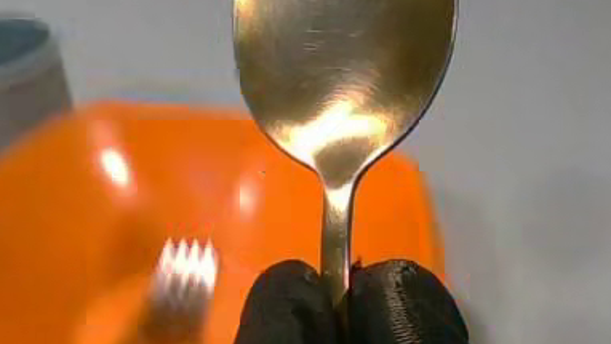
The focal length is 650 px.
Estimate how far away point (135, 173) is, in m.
0.281
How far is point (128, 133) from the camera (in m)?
0.281
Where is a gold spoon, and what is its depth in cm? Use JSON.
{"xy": [339, 16], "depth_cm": 11.8}
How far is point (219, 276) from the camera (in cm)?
27.3
